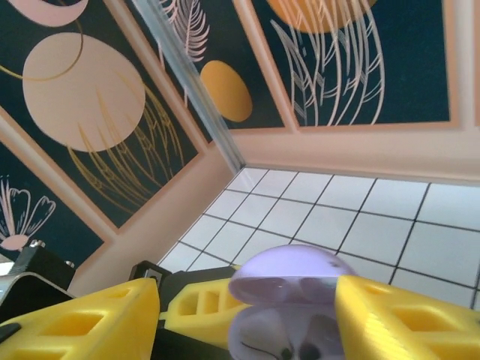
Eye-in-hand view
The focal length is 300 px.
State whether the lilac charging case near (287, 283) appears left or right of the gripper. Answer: The answer is right.
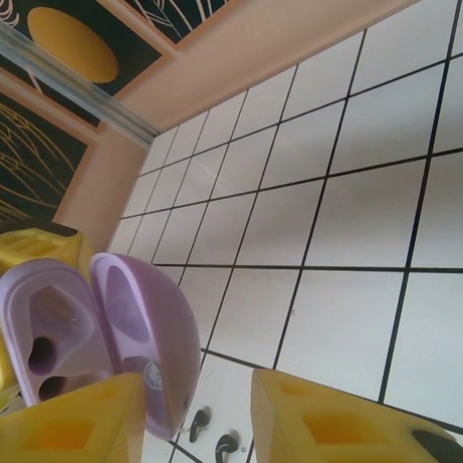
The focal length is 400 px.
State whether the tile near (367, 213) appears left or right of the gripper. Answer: The answer is right.
